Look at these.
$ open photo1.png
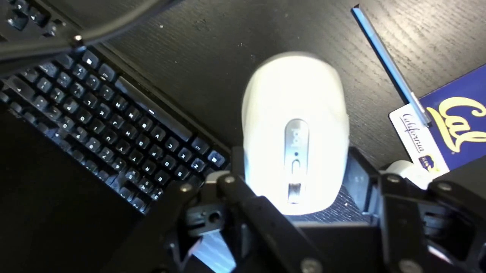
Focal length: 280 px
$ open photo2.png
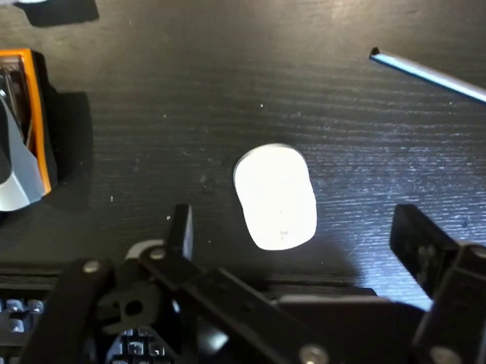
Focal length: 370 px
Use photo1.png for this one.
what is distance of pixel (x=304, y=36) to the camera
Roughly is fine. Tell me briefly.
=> Pixel (x=304, y=36) appears at a camera distance of 0.32 meters.
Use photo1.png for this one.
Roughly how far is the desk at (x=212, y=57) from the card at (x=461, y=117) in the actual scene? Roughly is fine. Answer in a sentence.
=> From the desk at (x=212, y=57) to the card at (x=461, y=117) it is 0.29 meters.
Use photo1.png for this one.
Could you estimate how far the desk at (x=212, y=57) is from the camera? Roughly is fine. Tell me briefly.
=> The desk at (x=212, y=57) sits 0.33 meters from the camera.
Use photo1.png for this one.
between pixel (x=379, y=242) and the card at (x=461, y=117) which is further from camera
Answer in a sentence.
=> Given pixel (x=379, y=242) and the card at (x=461, y=117), the farther one from the lens is the card at (x=461, y=117).
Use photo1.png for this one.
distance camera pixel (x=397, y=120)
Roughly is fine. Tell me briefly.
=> The distance between the lens and pixel (x=397, y=120) is 0.32 meters.
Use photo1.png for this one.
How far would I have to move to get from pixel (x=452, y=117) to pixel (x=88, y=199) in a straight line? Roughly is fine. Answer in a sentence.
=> A string stretched from pixel (x=452, y=117) to pixel (x=88, y=199) would measure 0.45 meters.
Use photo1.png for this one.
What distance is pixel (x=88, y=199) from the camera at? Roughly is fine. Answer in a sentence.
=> From where the picture was taken, pixel (x=88, y=199) is about 0.37 meters away.
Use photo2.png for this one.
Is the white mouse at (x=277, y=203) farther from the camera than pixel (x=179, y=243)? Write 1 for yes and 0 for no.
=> 1
